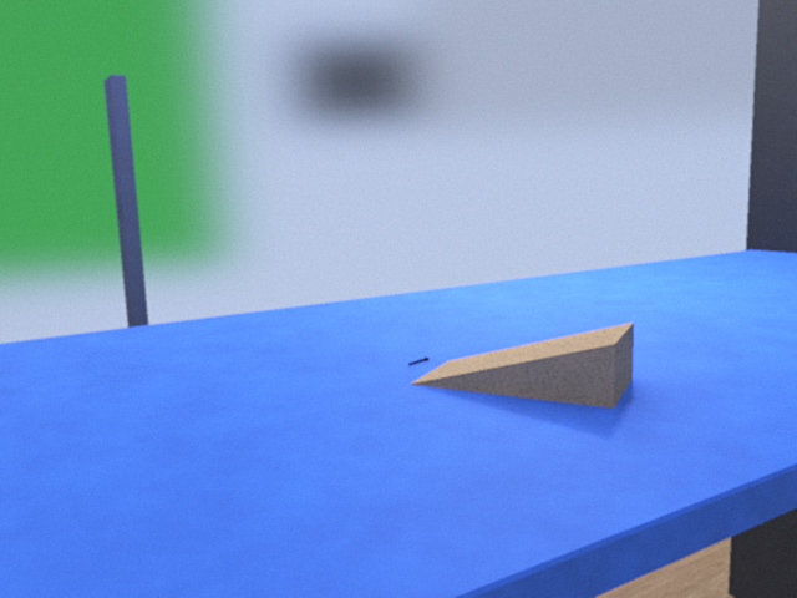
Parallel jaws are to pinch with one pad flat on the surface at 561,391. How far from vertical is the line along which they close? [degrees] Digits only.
90
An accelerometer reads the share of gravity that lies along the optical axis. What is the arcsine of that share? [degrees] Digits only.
10
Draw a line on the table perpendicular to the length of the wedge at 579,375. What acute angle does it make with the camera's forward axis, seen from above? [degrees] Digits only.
27
